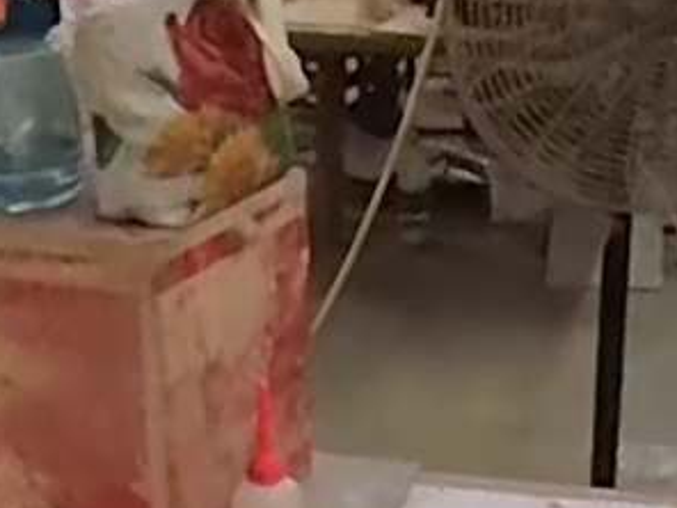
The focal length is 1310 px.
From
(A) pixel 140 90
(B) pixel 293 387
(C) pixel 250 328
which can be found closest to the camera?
(A) pixel 140 90

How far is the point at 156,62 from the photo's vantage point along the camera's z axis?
3.038ft

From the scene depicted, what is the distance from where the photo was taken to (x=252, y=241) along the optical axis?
1.05 meters

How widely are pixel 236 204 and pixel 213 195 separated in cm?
3.2

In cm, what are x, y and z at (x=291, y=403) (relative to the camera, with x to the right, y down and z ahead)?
(-4.3, 13.7, 119.9)

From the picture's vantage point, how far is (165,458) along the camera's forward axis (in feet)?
3.22

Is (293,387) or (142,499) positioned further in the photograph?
(293,387)

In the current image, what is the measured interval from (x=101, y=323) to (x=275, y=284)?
0.18m

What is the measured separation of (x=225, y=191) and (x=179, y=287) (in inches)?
3.55

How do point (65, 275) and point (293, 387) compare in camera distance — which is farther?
point (293, 387)

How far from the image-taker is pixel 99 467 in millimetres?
1010

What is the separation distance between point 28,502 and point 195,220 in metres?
0.26

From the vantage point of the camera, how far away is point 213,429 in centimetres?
102.8

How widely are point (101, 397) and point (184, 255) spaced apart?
0.13m

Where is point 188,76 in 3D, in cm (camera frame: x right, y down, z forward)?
(-10.8, -12.8, 95.0)

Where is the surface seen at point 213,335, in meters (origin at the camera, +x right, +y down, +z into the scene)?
(-0.095, 0.062, 1.009)

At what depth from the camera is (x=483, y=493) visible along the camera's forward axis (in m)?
1.21

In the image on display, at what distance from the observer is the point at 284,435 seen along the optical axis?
3.929 ft

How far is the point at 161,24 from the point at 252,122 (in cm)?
11.7

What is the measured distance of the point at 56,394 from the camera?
1.01m

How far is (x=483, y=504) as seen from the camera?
1192 millimetres

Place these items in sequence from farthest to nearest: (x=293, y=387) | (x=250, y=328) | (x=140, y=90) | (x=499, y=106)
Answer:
(x=499, y=106) → (x=293, y=387) → (x=250, y=328) → (x=140, y=90)

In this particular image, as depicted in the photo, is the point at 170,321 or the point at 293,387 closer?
the point at 170,321
